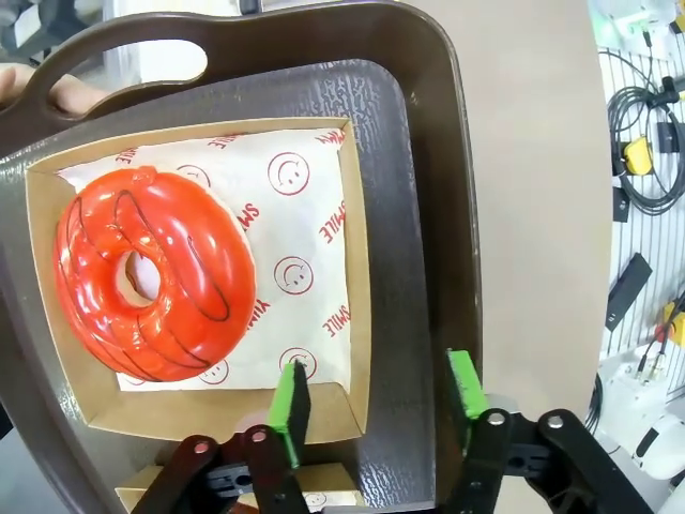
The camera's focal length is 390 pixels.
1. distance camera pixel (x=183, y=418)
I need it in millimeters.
171 millimeters.
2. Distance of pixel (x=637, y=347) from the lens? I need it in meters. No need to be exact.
0.63 meters.
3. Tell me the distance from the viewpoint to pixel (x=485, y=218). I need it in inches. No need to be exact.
16 inches.
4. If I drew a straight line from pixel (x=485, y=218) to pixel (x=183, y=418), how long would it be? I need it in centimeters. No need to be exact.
36 centimeters.
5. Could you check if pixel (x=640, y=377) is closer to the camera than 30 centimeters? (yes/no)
No.
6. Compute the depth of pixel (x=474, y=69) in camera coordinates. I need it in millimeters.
368 millimeters.
